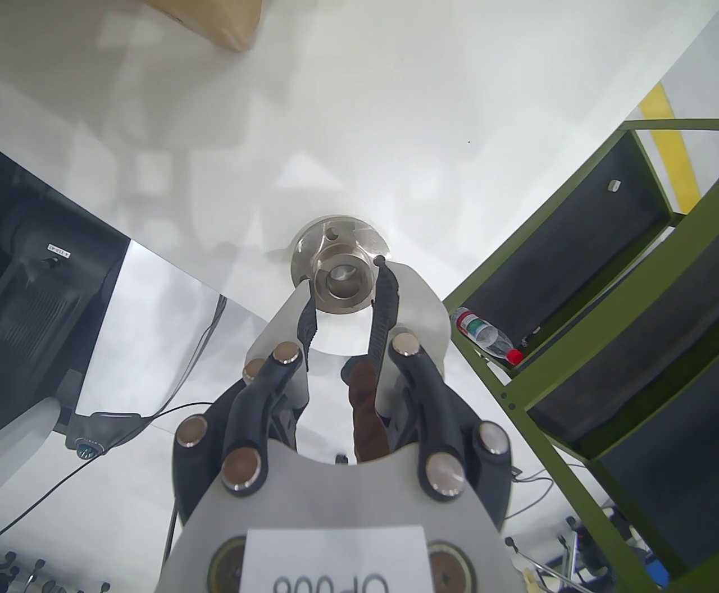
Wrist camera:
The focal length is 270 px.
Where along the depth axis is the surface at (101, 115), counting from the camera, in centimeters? 11.5
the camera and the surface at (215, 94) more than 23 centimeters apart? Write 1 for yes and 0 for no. 0
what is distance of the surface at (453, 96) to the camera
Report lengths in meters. 0.125
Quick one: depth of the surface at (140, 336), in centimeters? 48.1
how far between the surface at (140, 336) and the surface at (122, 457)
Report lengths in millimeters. 1054
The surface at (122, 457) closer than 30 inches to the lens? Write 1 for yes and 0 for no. 0
